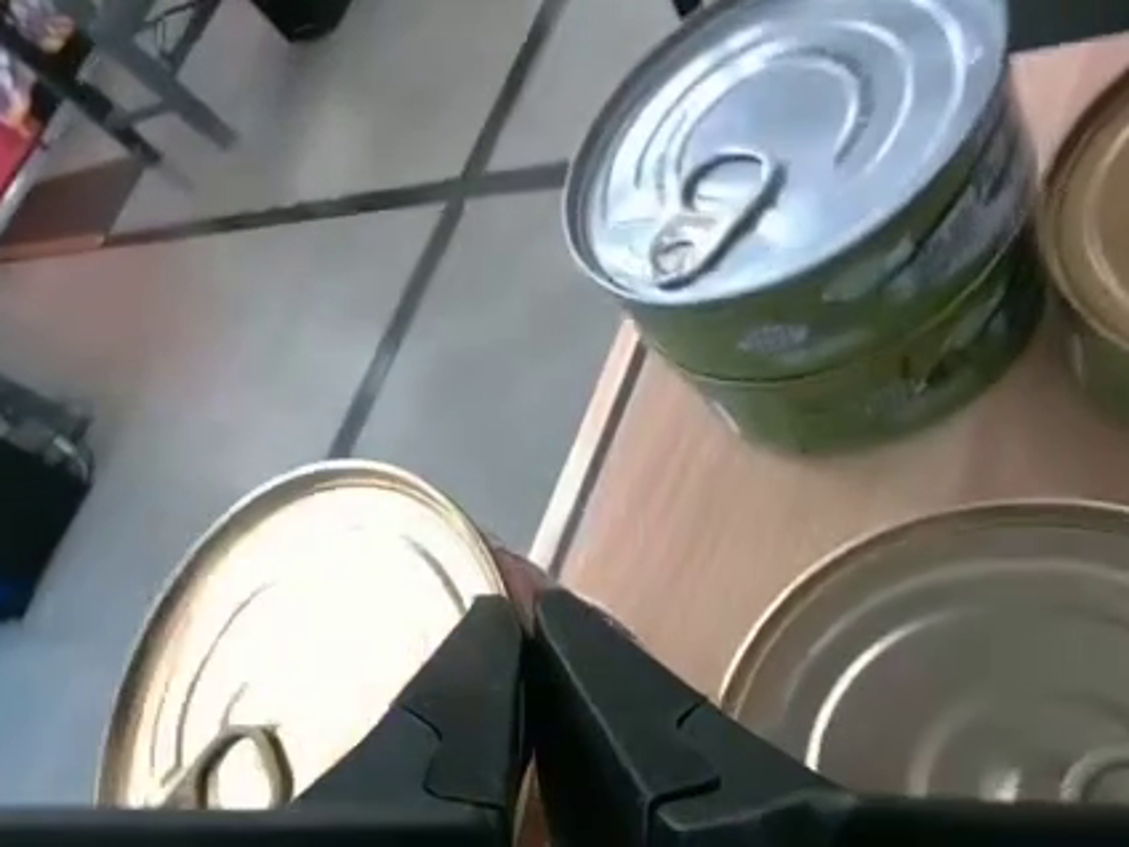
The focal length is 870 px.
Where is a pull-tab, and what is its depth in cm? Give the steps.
Position in the image: (693, 241)
Edges: (656, 277), (760, 152)
Span in pixels = sqrt((760 - 656)^2 + (277 - 152)^2) = 163 px
Physical span: about 3.0 cm
Depth = focal length * physical span / span in pixels = 870 * 3.0 / 163 = 16.0 cm
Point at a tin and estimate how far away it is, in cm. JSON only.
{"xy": [1031, 651], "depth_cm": 12.2}
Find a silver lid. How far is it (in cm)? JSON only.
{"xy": [789, 121], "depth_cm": 16.3}
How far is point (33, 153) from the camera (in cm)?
419.8
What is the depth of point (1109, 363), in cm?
15.0
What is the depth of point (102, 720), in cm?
197.7
